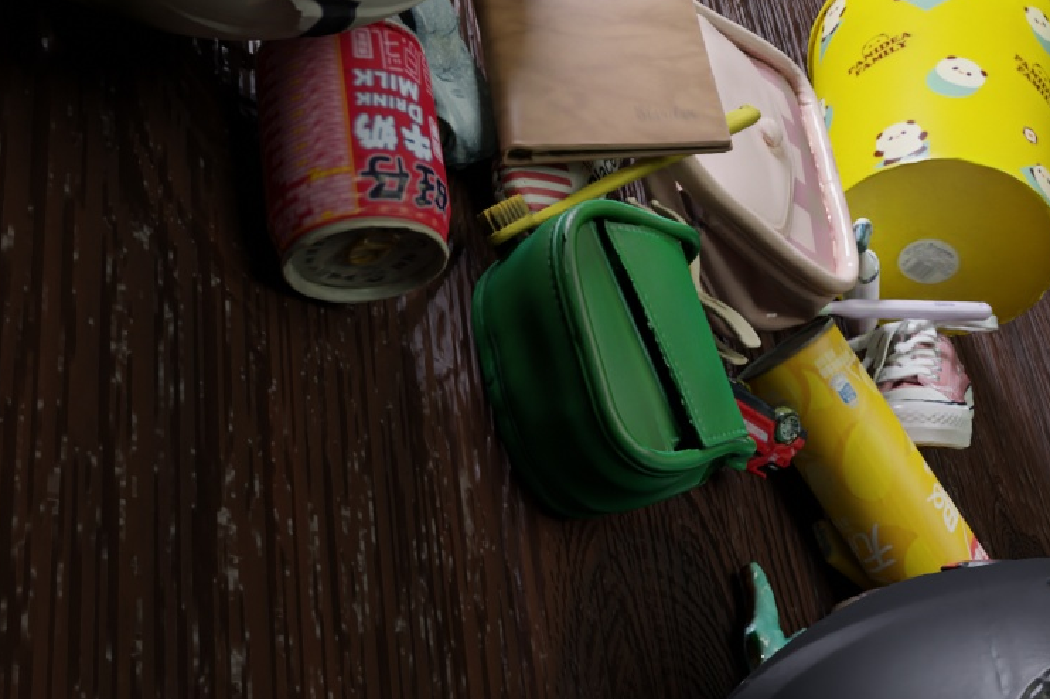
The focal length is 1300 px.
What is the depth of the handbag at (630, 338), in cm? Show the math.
Opposite edges: (564, 211), (644, 507)
Physical size ≈ 13.8 cm
Size in pixels = √((644 − 564)² + (507 − 211)²) = 307 px
Depth = focal length × physical size / size in pixels = 1300 × 13.8 / 307 = 58.4 cm
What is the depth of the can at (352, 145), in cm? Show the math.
Opposite edges: (356, 27), (356, 304)
Physical size ≈ 10.4 cm
Size in pixels = 304 − 27 = 277 px
Depth = focal length × physical size / size in pixels = 1300 × 10.4 / 277 = 48.8 cm
